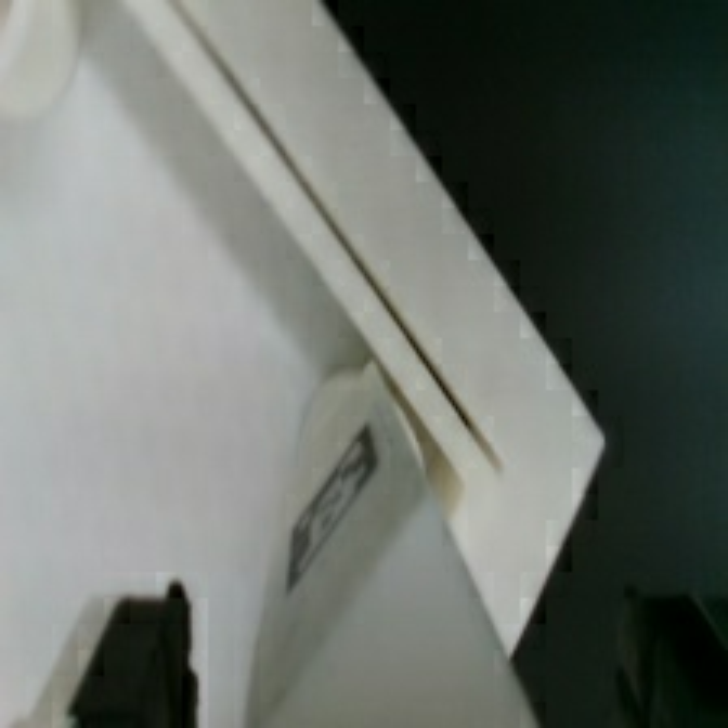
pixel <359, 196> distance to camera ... 120 mm
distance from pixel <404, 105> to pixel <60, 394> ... 106 mm
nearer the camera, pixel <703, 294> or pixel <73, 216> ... pixel <73, 216>
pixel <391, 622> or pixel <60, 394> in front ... pixel <391, 622>
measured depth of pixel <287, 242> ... 145 mm
